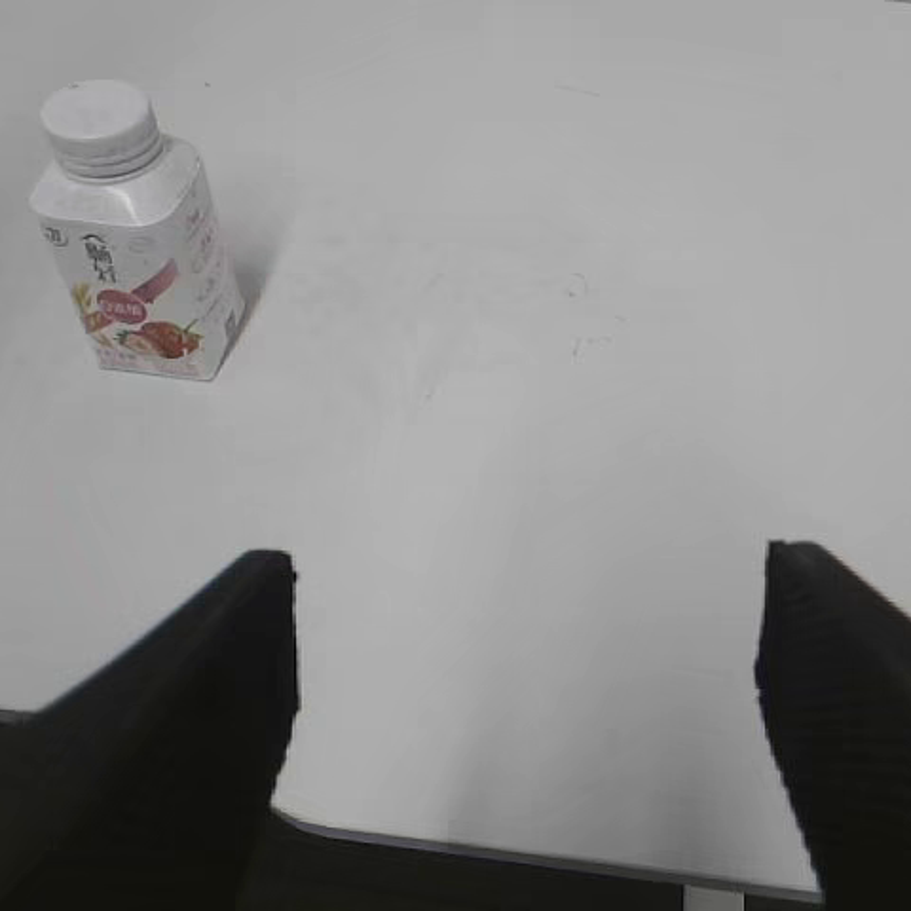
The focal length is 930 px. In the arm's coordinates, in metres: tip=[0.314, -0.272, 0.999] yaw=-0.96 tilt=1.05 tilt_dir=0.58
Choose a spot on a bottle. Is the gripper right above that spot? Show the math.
Bottle: at (137, 257)
Going straight down, the gripper lands: below the picture
Offset right in the picture ≈ -0.144 m
Offset up in the picture ≈ 0.224 m
Picture right, in the arm's axes = (cos(yaw), sin(yaw)) = (cos(-0.96), sin(-0.96)) = (0.574, -0.819)
Picture up, in the arm's axes = (-sin(yaw), cos(yaw)) = (0.819, 0.574)
Move = offset right * picture right + offset up * picture up = -0.144 * (0.574, -0.819) + 0.224 * (0.819, 0.574) = (0.101, 0.247) m
Target = tip + move = (0.314, -0.272) + (0.101, 0.247) = (0.415, -0.025) m
Distance to move = sqrt(0.101^2 + 0.247^2) = 0.267 m
Lined up (within 0.02 m)? 0.267 >= 0.02, so no
